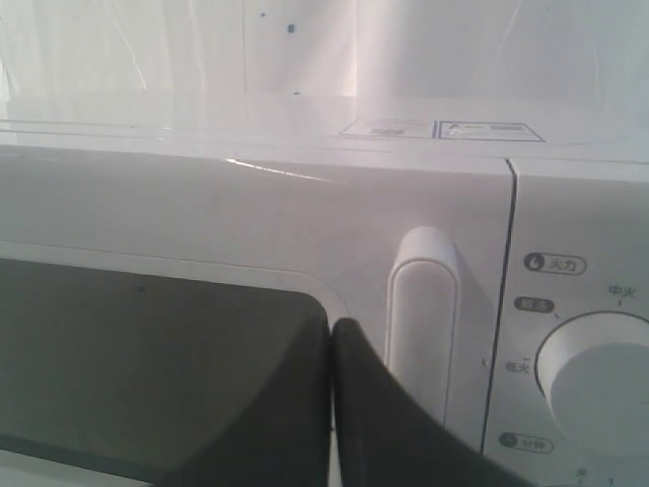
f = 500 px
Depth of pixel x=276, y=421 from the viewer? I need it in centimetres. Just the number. 7.4
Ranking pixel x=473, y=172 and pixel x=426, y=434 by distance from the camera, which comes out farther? pixel x=473, y=172
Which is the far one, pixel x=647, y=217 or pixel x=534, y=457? pixel x=534, y=457
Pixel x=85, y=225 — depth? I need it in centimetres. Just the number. 21.1
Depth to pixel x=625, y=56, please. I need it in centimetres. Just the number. 53.9
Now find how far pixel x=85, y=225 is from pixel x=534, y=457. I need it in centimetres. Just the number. 20.0
